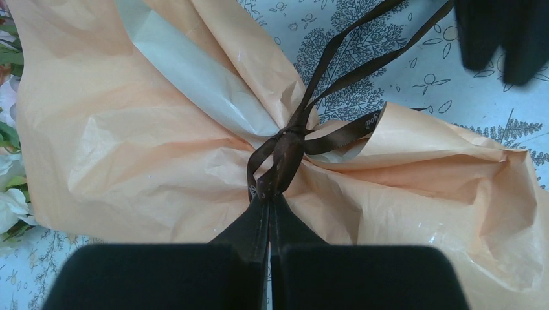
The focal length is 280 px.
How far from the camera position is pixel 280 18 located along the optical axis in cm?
22.2

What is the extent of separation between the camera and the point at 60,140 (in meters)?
0.198

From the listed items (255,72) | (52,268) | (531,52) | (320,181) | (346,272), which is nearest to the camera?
(346,272)

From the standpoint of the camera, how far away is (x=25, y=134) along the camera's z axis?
0.696 feet

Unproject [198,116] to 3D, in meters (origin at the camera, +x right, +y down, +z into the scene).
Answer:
(-0.052, -0.028, 0.188)

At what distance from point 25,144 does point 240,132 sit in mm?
179

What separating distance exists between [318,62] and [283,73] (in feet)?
0.149

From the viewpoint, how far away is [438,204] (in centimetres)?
11.5

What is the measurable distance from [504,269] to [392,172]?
54mm

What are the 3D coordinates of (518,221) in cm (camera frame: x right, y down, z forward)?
(9.1, 2.4, 10.3)

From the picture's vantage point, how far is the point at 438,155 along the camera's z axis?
113 millimetres

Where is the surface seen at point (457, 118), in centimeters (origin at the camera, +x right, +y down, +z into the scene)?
(11.2, -2.4, 17.0)

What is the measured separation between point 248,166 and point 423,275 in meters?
0.137

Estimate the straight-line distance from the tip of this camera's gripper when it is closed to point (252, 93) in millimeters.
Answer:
64

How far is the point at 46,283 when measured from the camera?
285 mm

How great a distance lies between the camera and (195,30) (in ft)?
0.619

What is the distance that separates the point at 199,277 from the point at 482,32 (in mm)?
145

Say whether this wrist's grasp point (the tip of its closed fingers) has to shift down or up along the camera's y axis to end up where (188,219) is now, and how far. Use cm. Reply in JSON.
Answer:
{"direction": "down", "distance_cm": 2.1}

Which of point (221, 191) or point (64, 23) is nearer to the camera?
point (221, 191)

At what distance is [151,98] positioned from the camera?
0.194 meters

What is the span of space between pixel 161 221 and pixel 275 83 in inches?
4.52

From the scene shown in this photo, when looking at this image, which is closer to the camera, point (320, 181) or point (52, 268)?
point (320, 181)

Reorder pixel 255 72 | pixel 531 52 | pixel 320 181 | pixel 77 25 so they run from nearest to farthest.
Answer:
pixel 531 52
pixel 320 181
pixel 255 72
pixel 77 25

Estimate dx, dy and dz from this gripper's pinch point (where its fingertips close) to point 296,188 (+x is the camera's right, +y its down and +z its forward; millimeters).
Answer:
(14, -1, 8)

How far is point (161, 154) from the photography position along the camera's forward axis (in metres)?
0.185

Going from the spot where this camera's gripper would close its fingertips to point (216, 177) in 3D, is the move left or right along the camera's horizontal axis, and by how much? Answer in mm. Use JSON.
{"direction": "left", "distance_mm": 34}

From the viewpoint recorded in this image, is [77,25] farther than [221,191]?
Yes
